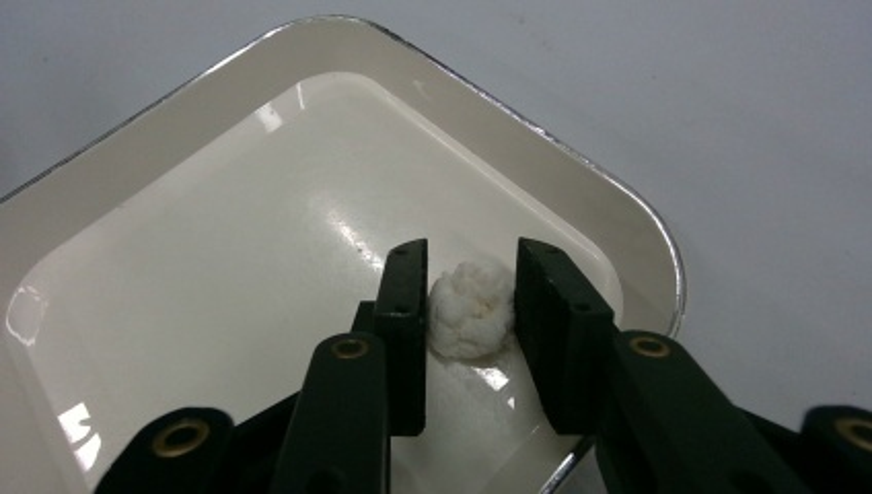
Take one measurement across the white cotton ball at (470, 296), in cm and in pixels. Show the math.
Actual size ≈ 2.1 cm
Edge pixels: (470, 260), (470, 361)
Size in the image = 361 − 260 = 101 px
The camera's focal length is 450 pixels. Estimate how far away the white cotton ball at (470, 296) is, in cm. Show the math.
Depth = focal length × actual size / size in the image = 450 × 2.1 / 101 = 9.4 cm
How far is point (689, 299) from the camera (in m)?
0.113
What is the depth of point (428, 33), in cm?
17.1
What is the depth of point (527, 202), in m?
0.127
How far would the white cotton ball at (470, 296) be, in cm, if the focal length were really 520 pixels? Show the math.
Depth = focal length × actual size / size in the image = 520 × 2.1 / 101 = 10.8 cm
